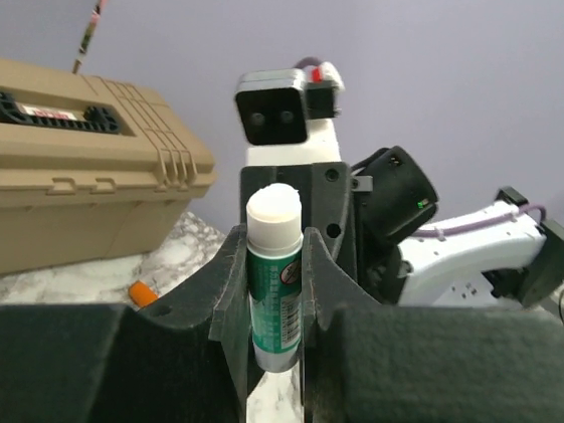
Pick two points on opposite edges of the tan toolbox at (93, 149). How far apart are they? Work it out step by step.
Physical span ≈ 27.6 cm
Opposite edges: (93, 76), (93, 258)
Span in the image = 258 − 76 = 182 px
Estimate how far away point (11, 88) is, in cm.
46.3
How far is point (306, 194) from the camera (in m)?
0.226
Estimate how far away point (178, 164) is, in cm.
56.2
